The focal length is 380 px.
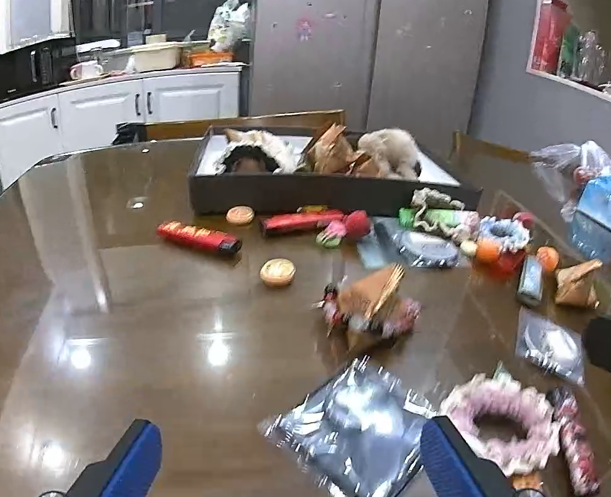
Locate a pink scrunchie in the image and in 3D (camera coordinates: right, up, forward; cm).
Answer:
(504,430), at (11.8, -10.0, 18.1)

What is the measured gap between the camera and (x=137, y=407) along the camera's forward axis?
18.2 cm

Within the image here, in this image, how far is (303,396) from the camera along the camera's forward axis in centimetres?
19.8

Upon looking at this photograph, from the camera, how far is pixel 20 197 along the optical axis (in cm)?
42.8

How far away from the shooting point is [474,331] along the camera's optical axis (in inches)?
10.18

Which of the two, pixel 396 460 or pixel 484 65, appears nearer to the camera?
pixel 396 460

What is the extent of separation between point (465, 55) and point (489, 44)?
157 mm

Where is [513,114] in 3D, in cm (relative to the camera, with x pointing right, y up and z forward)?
(80.6, 56.1, 128.9)

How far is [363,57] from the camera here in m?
1.321

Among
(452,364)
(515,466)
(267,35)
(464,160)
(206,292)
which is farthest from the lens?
(267,35)

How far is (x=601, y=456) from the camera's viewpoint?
160mm

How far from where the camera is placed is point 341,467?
15.7 cm

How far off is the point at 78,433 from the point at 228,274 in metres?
0.166

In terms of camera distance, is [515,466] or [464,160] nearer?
[515,466]

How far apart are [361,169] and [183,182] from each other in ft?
0.704

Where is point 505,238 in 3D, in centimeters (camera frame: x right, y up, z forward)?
(20.0, 1.7, 34.9)

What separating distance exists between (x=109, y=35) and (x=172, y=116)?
802 millimetres

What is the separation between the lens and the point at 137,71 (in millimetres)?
1614

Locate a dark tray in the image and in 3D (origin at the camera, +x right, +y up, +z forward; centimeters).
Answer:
(302,198), at (-0.3, 5.0, 38.4)

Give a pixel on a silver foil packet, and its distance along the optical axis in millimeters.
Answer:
[352,441], 168 millimeters
